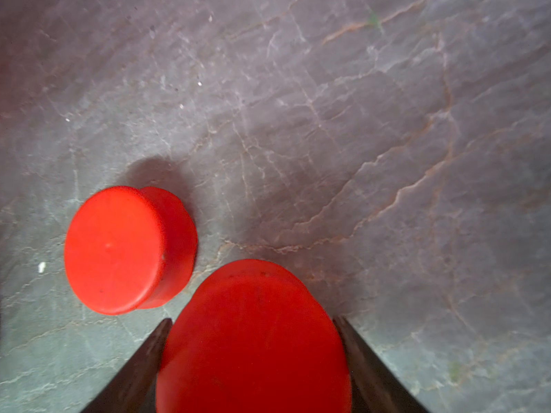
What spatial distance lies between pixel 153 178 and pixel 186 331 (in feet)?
0.347

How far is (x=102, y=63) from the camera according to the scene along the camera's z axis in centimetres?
16.3

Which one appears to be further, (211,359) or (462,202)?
(462,202)

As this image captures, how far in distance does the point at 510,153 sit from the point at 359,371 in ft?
0.409

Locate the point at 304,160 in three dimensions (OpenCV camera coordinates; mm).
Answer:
(16, -25, 138)

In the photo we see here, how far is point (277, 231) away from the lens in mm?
136

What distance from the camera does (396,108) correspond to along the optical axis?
0.445ft

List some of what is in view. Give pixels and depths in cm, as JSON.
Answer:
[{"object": "red cap", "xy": [252, 343], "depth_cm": 7.4}]

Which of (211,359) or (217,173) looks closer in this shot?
(211,359)

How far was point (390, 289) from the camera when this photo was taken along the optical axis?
12.7 cm

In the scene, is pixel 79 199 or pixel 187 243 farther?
pixel 79 199

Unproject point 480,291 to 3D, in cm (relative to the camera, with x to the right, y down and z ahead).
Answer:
(9.6, 3.8, 12.3)

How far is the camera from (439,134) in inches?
5.20

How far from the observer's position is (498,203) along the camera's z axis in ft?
0.413

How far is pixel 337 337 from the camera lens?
0.086m

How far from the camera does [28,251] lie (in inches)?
6.04

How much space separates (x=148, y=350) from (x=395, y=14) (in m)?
0.197

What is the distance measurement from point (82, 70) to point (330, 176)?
0.204m
